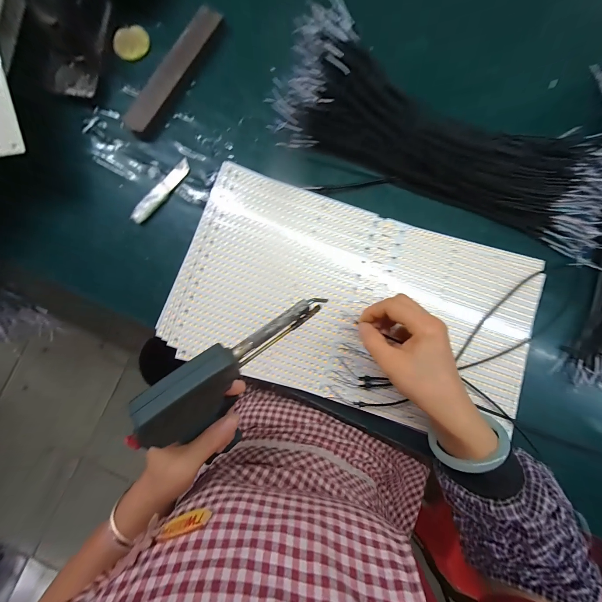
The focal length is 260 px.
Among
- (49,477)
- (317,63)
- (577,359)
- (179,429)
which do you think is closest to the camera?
(179,429)

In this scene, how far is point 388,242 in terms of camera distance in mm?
327

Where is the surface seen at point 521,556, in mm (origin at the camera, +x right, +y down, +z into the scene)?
(199, 231, 232)

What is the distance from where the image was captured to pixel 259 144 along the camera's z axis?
0.357 m

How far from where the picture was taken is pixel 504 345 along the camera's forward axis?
0.318 meters

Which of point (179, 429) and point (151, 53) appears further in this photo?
point (151, 53)

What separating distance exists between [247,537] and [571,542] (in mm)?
291

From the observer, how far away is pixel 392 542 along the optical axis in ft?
0.640

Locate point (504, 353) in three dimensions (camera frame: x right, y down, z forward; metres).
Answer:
(0.250, 0.065, 0.316)

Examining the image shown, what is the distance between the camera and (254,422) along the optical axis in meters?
0.374

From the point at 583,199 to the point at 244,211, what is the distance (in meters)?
0.457

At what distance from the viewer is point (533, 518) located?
0.218 meters

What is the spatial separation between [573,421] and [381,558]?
0.364m

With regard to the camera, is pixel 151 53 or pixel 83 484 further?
pixel 83 484

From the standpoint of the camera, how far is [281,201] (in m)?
0.323

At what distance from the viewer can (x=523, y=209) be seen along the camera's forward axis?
348 mm

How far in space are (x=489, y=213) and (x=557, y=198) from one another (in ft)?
0.256

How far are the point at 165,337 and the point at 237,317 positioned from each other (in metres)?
0.091

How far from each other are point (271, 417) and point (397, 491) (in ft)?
0.780

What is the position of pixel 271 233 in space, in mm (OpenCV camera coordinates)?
(-37, -85, 323)

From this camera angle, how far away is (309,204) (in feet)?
1.064

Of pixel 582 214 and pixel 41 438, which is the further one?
pixel 41 438

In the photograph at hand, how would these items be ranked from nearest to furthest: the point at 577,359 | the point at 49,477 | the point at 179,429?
the point at 179,429
the point at 577,359
the point at 49,477
